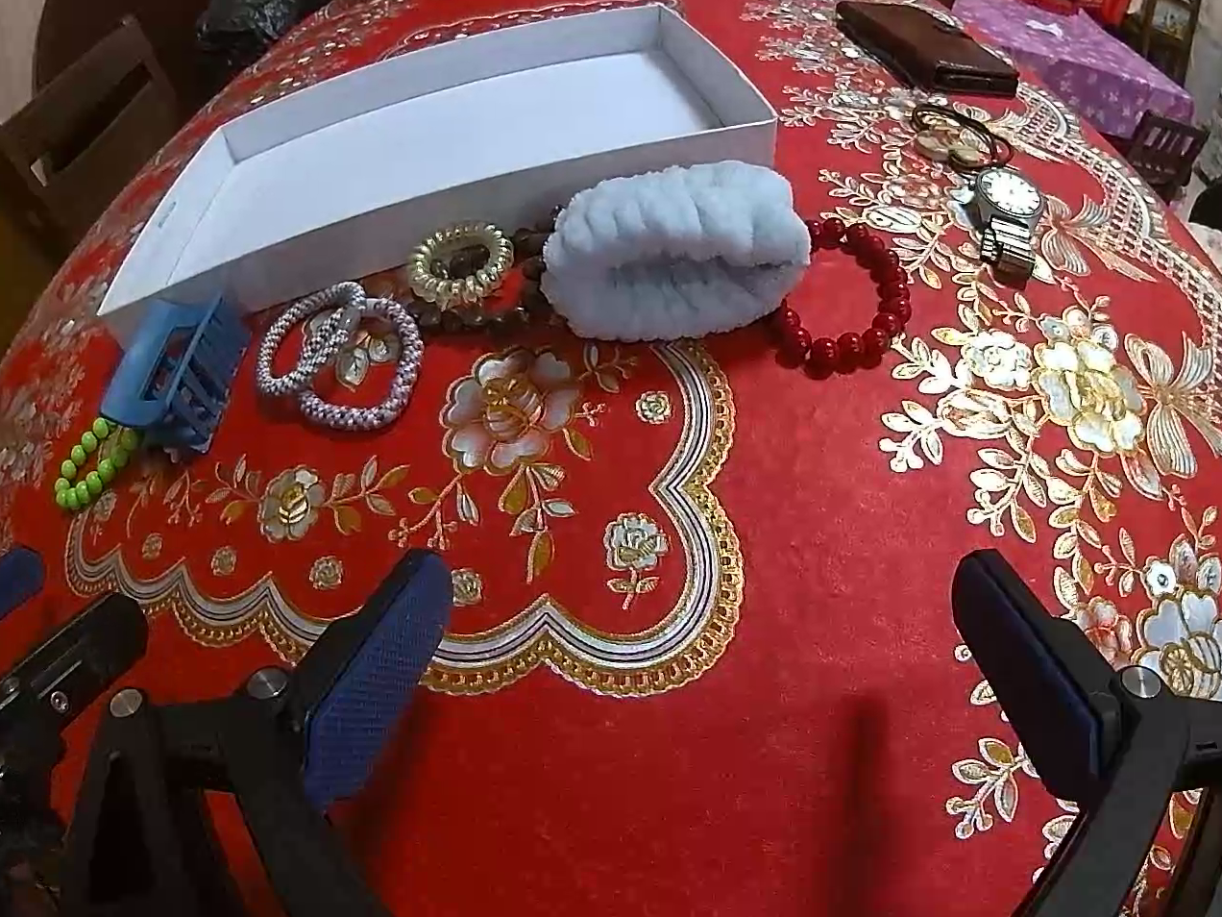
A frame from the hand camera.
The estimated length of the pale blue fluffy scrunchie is 0.079m.
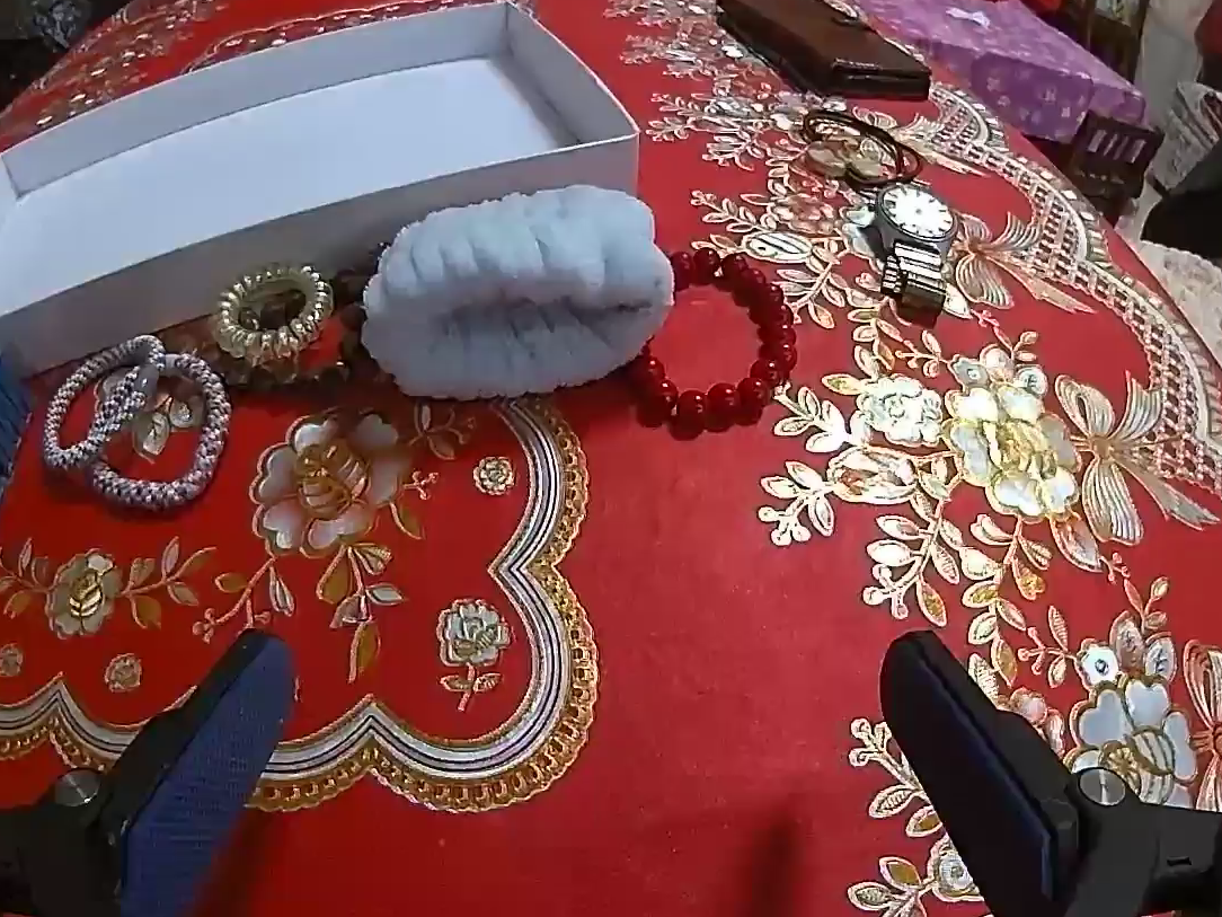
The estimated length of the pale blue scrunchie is 0.080m.
